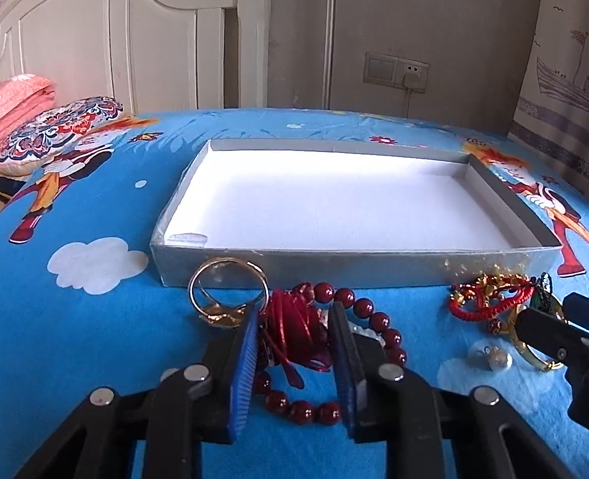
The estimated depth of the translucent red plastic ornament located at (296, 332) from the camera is 0.115 m.
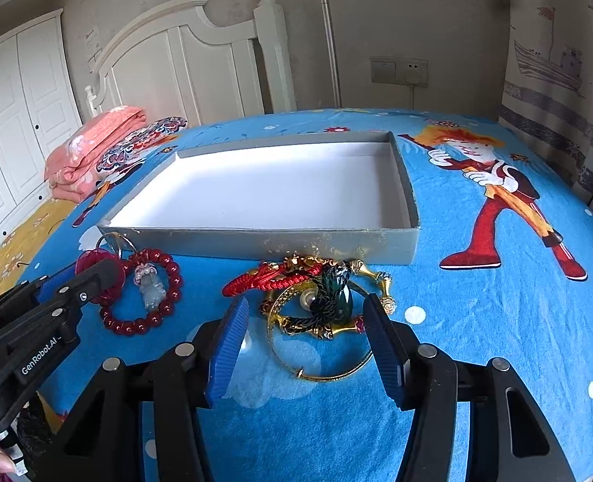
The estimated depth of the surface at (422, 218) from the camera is 0.192 m.
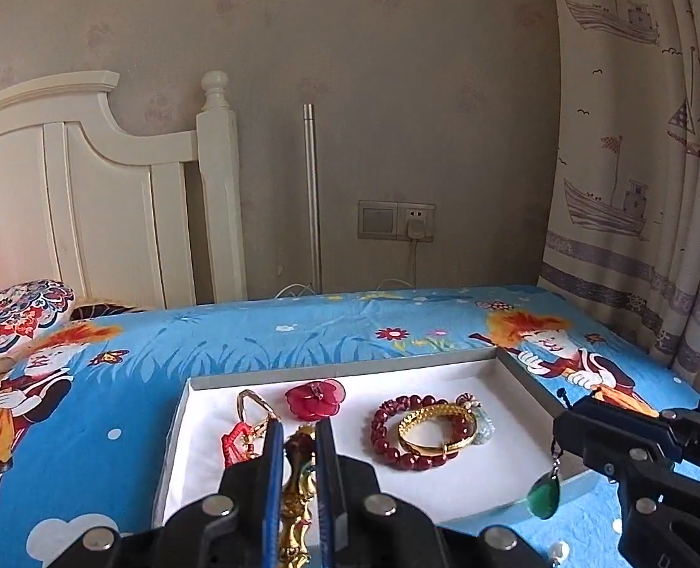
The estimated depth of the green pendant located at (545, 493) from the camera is 0.158 m.
